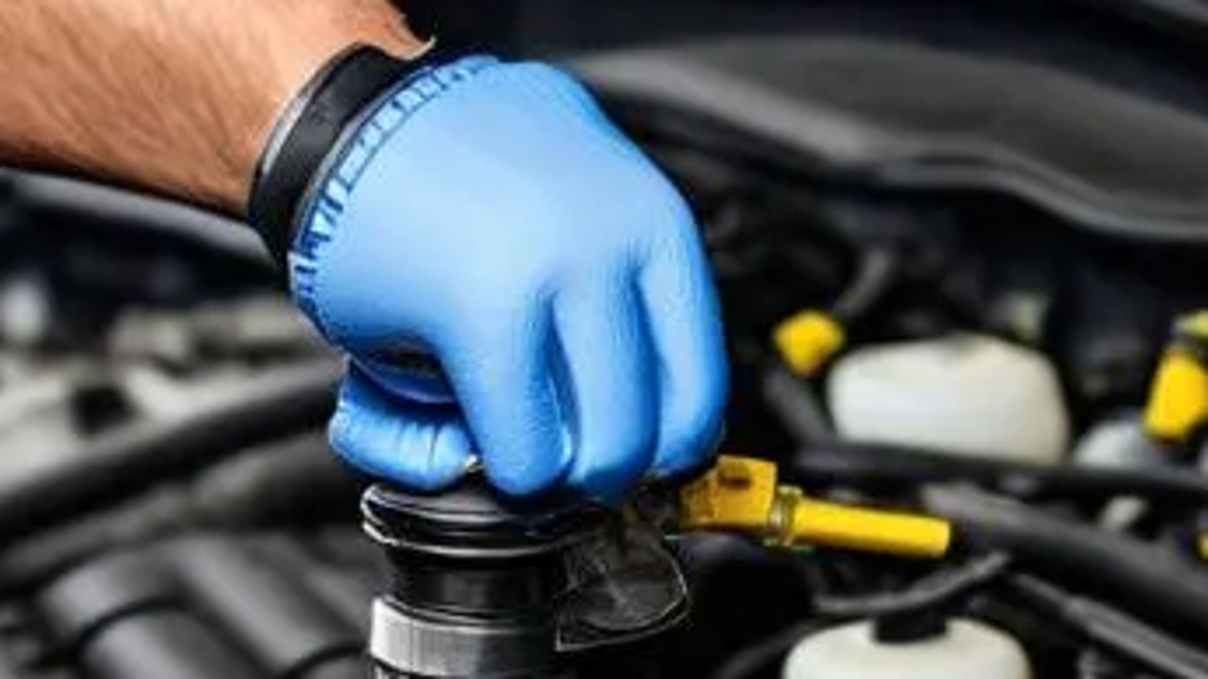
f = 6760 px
The distance between the camera and the yellow plastic clip seen at <800, 516> comes out to 1.50 m.
The blue nitrile glove seen at <498, 285> has a width of 0.09 m.
The straight-line distance between the blue nitrile glove seen at <498, 285> and the yellow plastic clip seen at <800, 516> is 0.13 m.
